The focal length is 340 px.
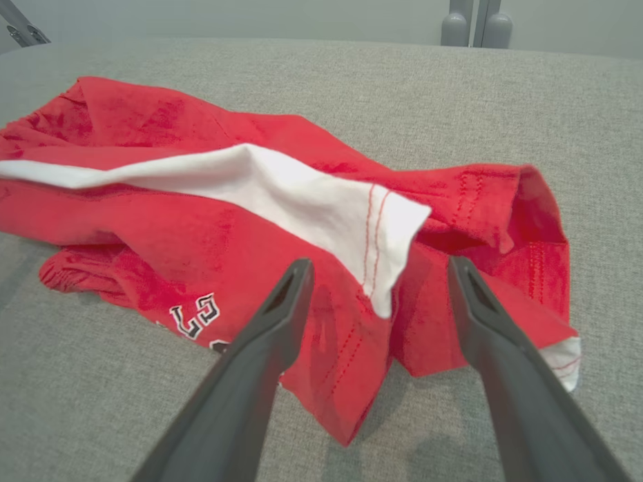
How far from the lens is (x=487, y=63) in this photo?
26.6cm

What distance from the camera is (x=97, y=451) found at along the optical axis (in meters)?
0.18

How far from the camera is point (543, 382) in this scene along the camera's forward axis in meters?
0.06

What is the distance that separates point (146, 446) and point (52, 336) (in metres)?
0.09

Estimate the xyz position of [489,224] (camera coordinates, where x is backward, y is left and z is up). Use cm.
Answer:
(-11.0, -5.7, 0.6)

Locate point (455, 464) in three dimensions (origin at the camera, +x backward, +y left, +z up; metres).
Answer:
(-0.136, -0.056, -0.094)

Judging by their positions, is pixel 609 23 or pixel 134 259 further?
pixel 609 23

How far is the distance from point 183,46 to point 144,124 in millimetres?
185

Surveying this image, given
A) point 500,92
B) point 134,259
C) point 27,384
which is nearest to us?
point 134,259

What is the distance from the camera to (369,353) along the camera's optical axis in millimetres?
119

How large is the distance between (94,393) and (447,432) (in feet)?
0.59

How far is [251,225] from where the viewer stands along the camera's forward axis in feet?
0.47

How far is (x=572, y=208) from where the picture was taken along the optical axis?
0.17 meters

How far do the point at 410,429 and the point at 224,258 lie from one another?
0.11 meters

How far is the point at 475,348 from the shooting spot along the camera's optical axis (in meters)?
0.08

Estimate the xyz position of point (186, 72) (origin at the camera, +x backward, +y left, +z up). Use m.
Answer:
(-0.333, 0.125, 0.158)

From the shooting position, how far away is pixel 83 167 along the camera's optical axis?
0.605ft

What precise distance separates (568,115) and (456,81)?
0.09 metres

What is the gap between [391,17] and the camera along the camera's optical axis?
561 millimetres

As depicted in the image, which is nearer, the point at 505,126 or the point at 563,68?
the point at 505,126

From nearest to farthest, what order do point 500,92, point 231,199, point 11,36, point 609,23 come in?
point 231,199, point 500,92, point 609,23, point 11,36

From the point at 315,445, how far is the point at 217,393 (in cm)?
10.8

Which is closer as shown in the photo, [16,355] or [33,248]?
[16,355]
